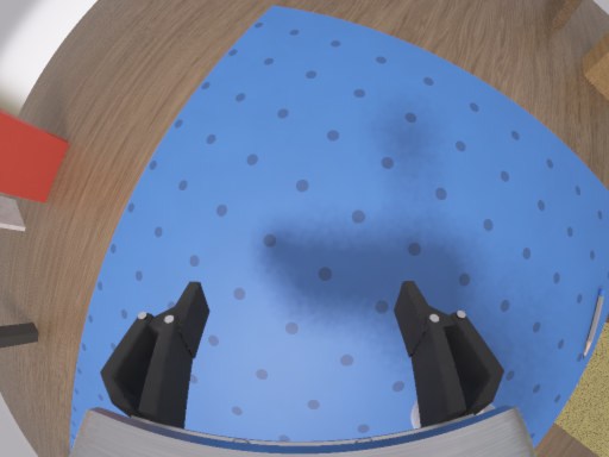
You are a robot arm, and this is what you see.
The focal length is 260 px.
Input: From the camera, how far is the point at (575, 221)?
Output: 177 millimetres
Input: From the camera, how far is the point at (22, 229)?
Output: 1241 millimetres
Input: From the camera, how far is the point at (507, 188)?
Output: 197 millimetres
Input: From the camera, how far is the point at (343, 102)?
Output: 230 millimetres
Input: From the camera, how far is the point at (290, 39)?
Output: 250 millimetres
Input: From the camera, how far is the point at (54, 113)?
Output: 1387 millimetres
